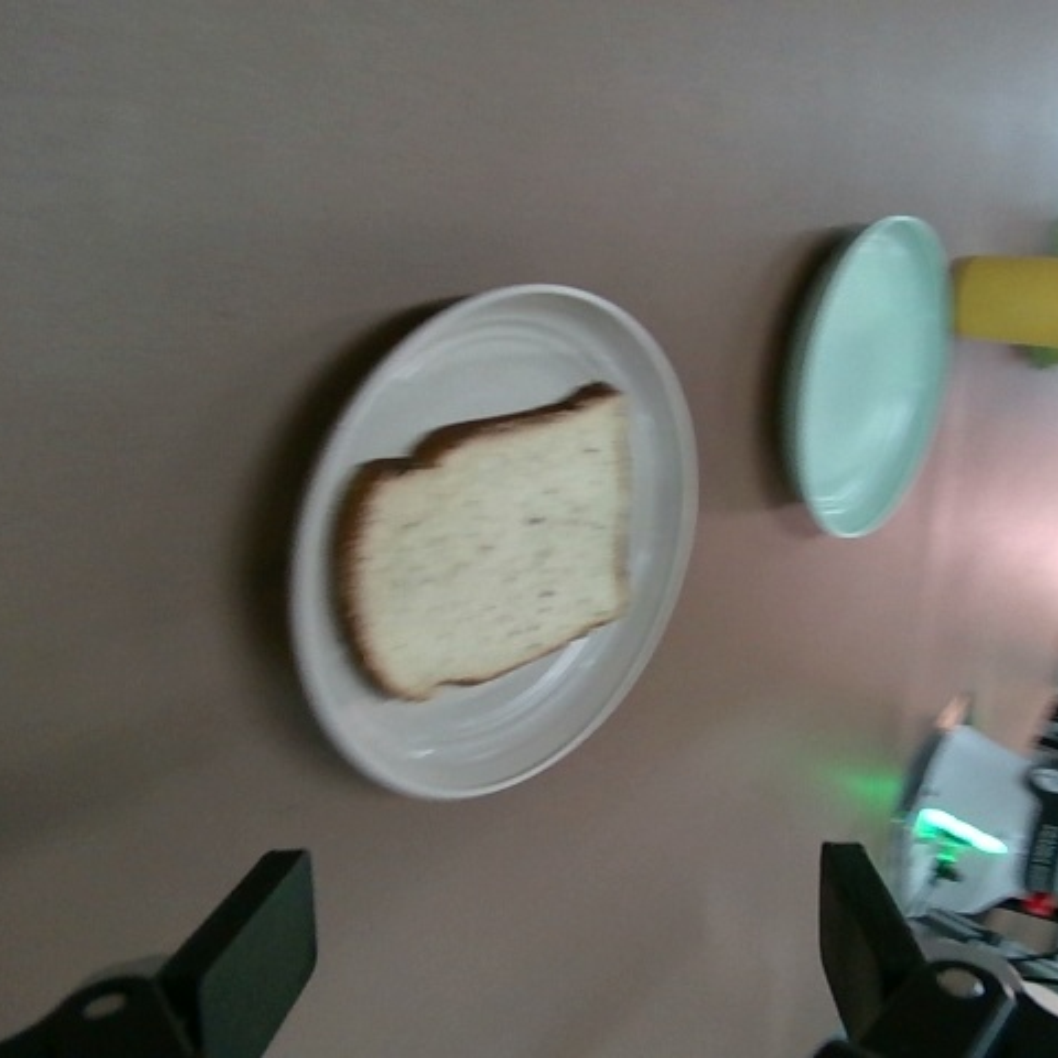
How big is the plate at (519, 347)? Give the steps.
True size ≈ 19.7 cm
Opposite edges: (387, 786), (597, 297)
Size in pixels = √((597 − 387)² + (786 − 297)²) = 532 px
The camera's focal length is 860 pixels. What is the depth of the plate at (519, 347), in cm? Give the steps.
Depth = focal length × true size ÷ size in pixels = 860 × 19.7 ÷ 532 = 31.8 cm
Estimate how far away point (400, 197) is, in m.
0.280
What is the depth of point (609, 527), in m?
0.380
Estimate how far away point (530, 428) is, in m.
0.331
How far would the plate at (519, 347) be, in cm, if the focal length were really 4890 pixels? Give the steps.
Depth = focal length × true size ÷ size in pixels = 4890 × 19.7 ÷ 532 = 181.1 cm
